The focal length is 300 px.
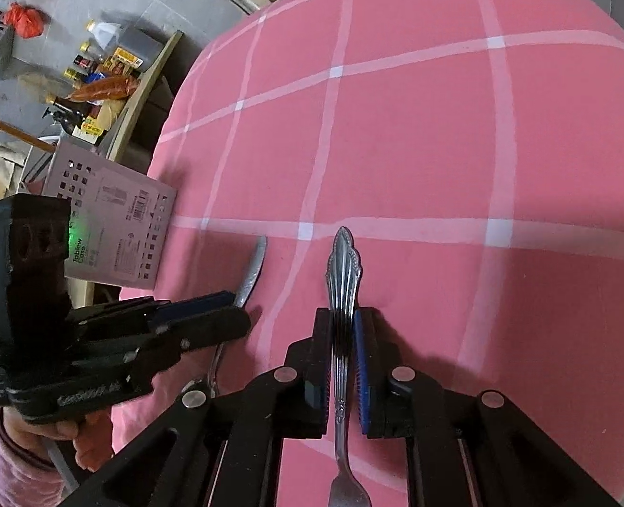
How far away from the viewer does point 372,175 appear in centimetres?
12.3

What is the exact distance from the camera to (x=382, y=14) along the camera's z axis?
13.6 centimetres

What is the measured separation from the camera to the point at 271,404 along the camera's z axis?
6.4 centimetres

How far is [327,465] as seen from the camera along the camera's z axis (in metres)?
0.106

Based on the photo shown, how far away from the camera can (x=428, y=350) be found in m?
0.091

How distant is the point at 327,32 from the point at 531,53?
0.450 ft

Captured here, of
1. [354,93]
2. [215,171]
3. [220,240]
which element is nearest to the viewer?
[354,93]

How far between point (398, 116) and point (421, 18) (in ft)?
0.235

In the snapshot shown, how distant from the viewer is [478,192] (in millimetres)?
89

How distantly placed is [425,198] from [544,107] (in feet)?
0.204

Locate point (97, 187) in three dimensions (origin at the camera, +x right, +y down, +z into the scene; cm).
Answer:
(-17.4, -5.0, 18.7)

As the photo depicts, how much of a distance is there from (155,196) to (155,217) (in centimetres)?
1.9

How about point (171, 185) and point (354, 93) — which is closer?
point (354, 93)

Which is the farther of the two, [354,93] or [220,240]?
[220,240]

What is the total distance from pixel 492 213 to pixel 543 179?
2.3 centimetres

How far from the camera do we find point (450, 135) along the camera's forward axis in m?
0.102

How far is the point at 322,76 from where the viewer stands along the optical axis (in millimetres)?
159

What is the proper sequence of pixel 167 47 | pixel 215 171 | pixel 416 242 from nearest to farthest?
pixel 416 242, pixel 215 171, pixel 167 47

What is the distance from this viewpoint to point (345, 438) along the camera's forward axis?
10.2 cm

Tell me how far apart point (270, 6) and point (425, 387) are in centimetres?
31.6

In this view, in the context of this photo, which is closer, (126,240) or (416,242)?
(416,242)

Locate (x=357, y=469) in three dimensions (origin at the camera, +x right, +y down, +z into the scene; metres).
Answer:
(0.016, 0.089, 0.096)

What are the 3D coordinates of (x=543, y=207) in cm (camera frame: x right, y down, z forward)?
(7.4, -1.4, 7.2)
